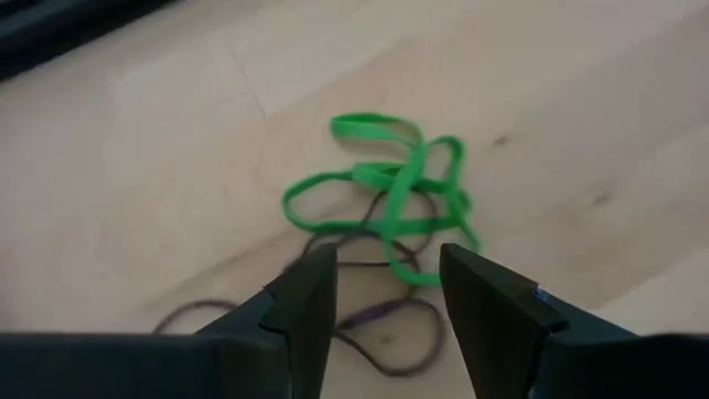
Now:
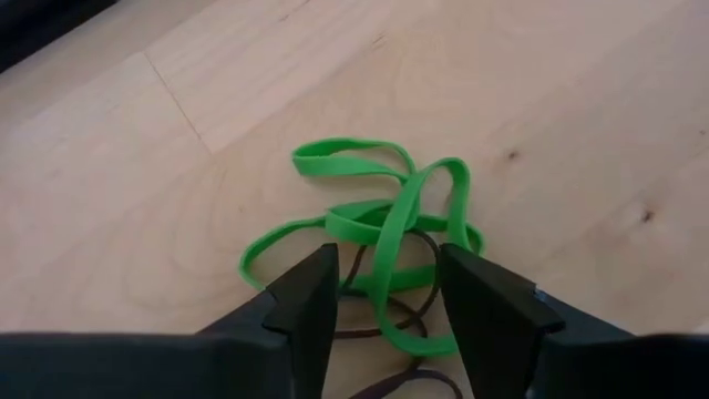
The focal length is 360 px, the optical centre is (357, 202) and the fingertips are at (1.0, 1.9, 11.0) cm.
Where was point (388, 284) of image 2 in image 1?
[394, 229]
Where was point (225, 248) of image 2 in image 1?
[270, 186]
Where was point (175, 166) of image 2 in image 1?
[236, 121]
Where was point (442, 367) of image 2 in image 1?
[431, 296]
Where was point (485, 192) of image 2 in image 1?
[477, 166]
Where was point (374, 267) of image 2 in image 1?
[385, 216]
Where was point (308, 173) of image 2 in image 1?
[340, 135]
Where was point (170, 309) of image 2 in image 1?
[222, 233]
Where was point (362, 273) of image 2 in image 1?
[376, 217]
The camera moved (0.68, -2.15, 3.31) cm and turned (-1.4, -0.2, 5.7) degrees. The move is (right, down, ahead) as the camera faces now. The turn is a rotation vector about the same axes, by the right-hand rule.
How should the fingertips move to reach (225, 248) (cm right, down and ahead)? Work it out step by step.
In image 1: (270, 186)
Lens distortion: small
Corrected for the turn = (270, 186) rotated by (1.4, 0.2, -5.7) degrees = (270, 186)
Shift in y = 186 - 248 = -62 px
Pixels from centre = 186 - 202 = -16 px
Depth = (focal length · move down - pixels from centre · move ahead) / shift = (360 · (-2.15) - (-16) · 3.31) / (-62) = (-774 - (-52.96)) / (-62) = -721.04 / (-62) = 11.6 cm
Right of the camera = (x - centre x) · depth / focal length = (225 - 357) · 11.6 / 360 = -4.3 cm
Down from the camera = (y - centre y) · depth / focal length = (248 - 202) · 11.6 / 360 = 1.5 cm
From the fingertips = (right, down, depth) - fingertips = (-4.3, 1.5, 11.6) - (1.0, 1.9, 11.0) = (-5.3, -0.4, 0.6) cm
Would closing now pinch that exact spot? no
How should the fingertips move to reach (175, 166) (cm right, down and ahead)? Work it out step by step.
In image 1: (236, 121)
Lens distortion: small
Corrected for the turn = (236, 121) rotated by (1.4, 0.2, -5.7) degrees = (229, 124)
Shift in x = 229 - 175 = 54 px
Pixels from centre = 229 - 357 = -128 px
Depth = (focal length · move right - pixels from centre · move ahead) / shift = (360 · 0.68 - (-128) · 3.31) / 54 = (244.8 - (-423.68)) / 54 = 668.48 / 54 = 12.4 cm
Right of the camera = (x - centre x) · depth / focal length = (175 - 357) · 12.4 / 360 = -6.3 cm
Down from the camera = (y - centre y) · depth / focal length = (166 - 202) · 12.4 / 360 = -1.2 cm
From the fingertips = (right, down, depth) - fingertips = (-6.3, -1.2, 12.4) - (1.0, 1.9, 11.0) = (-7.3, -3.1, 1.4) cm
Would closing now pinch that exact spot? no
